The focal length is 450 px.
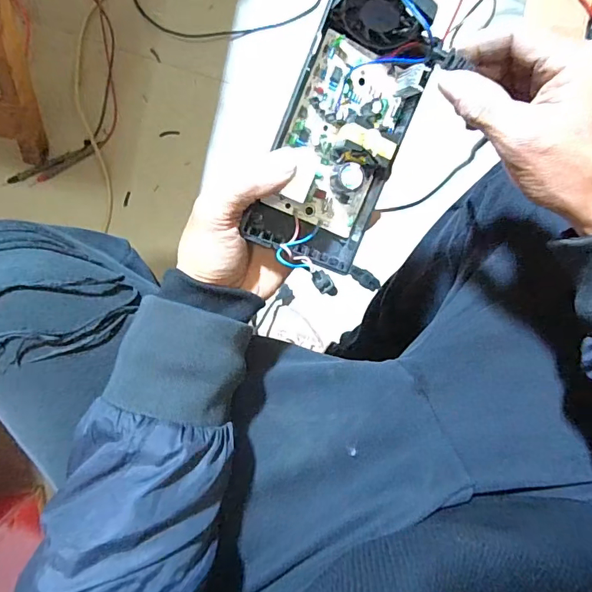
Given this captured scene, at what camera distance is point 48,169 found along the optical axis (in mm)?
760

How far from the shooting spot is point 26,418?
0.327m

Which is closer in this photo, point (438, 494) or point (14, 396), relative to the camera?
point (14, 396)

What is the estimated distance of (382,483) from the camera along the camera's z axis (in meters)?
0.361

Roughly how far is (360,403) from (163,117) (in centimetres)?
64.7

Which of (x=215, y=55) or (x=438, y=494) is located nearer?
(x=438, y=494)

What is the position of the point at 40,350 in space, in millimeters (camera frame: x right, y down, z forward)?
(-174, 37, 312)

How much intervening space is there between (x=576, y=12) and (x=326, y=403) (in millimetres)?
734

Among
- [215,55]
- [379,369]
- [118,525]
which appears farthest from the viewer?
[215,55]

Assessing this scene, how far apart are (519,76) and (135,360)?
1.031 ft

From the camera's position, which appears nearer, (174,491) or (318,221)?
(174,491)

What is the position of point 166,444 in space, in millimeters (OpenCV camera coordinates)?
(-77, 89, 277)

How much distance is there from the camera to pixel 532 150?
0.249 meters

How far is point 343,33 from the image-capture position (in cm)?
28.8

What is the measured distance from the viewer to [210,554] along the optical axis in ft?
1.007

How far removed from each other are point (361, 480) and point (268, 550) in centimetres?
8.7

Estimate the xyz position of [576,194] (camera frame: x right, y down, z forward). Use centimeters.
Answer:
(16.0, -5.8, 25.1)

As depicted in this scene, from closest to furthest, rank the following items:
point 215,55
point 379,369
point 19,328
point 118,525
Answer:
point 118,525, point 19,328, point 379,369, point 215,55

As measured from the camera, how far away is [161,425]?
0.282 m

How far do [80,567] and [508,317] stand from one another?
394 millimetres

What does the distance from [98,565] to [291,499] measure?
0.474 ft

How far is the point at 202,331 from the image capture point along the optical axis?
0.297 metres

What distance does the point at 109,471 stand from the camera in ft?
0.910
